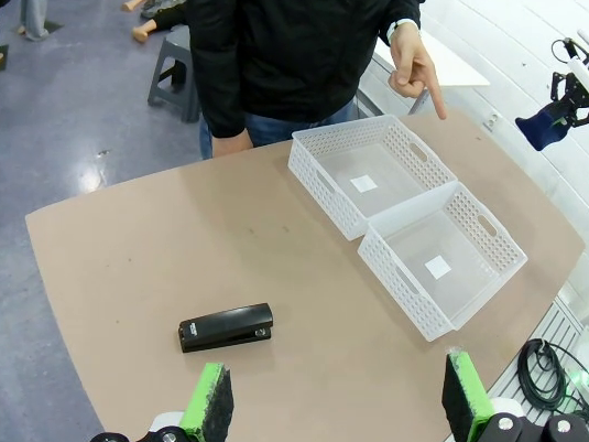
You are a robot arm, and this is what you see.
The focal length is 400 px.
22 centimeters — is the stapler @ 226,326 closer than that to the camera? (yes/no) No.
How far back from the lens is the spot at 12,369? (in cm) 104.1 centimeters.
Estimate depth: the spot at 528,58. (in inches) 63.4 inches.
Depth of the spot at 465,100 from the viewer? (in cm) 201.2 centimeters.
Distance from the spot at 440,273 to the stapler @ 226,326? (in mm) 417 millimeters.
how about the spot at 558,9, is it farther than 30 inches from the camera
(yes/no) Yes.
